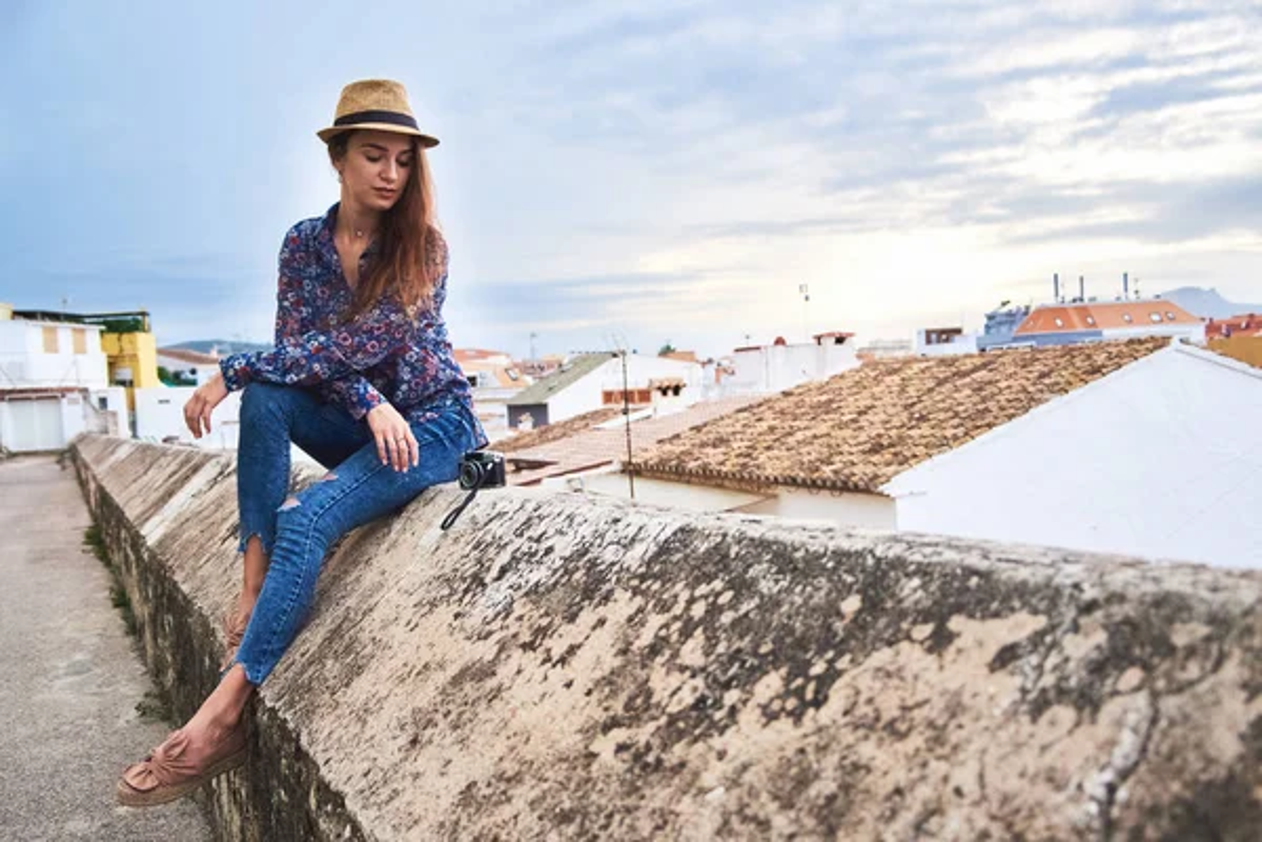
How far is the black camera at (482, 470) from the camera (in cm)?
224.4
